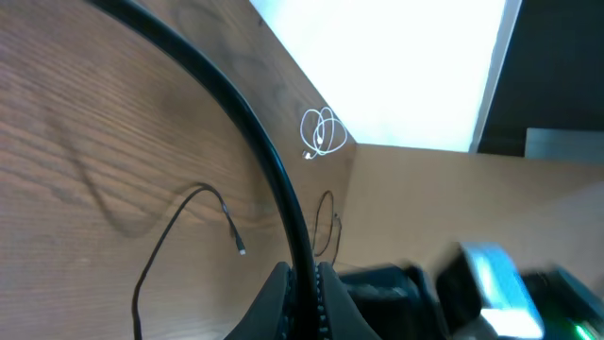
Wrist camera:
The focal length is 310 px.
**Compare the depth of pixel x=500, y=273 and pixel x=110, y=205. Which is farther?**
Pixel x=110, y=205 is more distant.

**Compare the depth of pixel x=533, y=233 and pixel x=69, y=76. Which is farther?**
Pixel x=533, y=233 is more distant.

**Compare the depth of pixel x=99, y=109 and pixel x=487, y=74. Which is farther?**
Pixel x=487, y=74 is more distant.

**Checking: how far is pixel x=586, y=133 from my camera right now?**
Looks like 81.5 cm.

